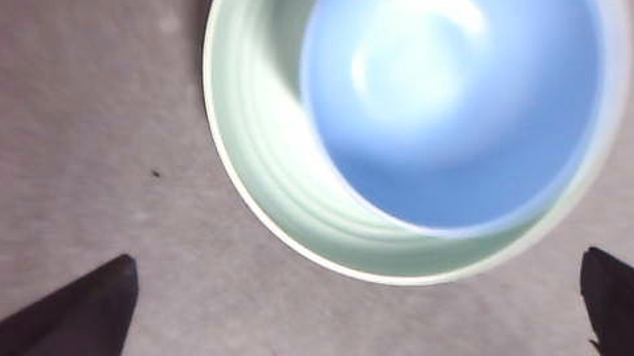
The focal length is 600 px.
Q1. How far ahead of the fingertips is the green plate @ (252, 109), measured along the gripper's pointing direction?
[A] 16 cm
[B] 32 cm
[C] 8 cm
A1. A

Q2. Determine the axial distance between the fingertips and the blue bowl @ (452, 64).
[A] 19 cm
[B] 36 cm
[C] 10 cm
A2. A

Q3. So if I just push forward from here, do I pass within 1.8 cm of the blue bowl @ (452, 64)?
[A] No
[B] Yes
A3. A

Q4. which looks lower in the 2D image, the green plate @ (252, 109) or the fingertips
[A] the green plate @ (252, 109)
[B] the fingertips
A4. B

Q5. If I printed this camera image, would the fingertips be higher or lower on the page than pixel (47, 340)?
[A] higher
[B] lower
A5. A

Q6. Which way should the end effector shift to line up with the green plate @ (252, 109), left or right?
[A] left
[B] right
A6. A

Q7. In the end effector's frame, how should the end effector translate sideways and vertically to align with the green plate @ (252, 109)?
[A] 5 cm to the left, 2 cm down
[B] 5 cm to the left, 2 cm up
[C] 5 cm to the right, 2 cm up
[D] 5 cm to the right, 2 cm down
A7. A

